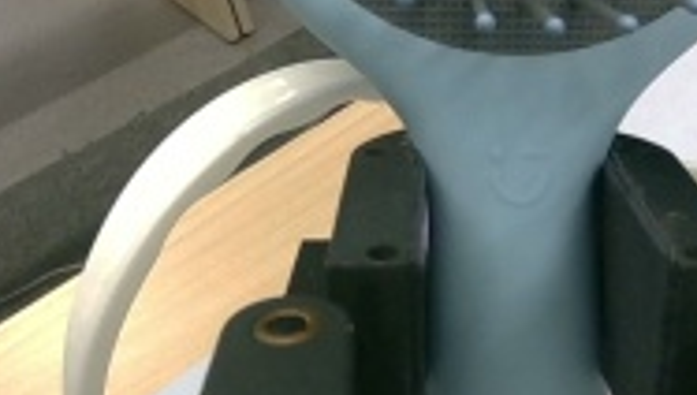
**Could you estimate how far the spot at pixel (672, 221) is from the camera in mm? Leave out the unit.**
80

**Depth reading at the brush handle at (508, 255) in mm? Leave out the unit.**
92

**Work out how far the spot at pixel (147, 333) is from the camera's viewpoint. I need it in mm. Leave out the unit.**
335

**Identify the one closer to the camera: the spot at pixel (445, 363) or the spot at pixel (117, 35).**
spot at pixel (445, 363)

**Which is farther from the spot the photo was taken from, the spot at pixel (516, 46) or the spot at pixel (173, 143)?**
spot at pixel (173, 143)

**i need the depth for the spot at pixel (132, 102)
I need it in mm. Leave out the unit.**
1671

